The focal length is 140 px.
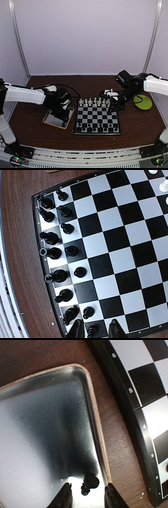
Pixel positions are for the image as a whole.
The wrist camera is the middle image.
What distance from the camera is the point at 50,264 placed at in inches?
8.68

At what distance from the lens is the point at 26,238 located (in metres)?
0.255

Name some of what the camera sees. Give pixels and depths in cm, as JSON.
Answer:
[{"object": "black pawn", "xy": [92, 332], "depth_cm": 19.2}]

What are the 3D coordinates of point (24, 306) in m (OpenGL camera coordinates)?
(-0.117, -0.102, -0.249)

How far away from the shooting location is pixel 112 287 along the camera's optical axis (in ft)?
0.641

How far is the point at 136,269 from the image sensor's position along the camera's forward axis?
0.188 meters

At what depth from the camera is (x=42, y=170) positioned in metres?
0.259

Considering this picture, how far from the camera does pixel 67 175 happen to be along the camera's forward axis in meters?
0.243

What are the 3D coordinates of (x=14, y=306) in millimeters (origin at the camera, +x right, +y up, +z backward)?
(-142, -106, -255)

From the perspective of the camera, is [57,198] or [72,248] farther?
[57,198]

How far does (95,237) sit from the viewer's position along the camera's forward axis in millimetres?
205

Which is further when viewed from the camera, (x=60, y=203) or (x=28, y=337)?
(x=28, y=337)

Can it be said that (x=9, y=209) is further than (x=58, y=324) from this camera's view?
Yes

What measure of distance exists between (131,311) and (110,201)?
167 millimetres

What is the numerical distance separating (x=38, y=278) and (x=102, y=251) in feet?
0.406

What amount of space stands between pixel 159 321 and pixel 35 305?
0.698 feet

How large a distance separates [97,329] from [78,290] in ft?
0.222

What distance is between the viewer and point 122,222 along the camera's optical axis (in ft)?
0.646
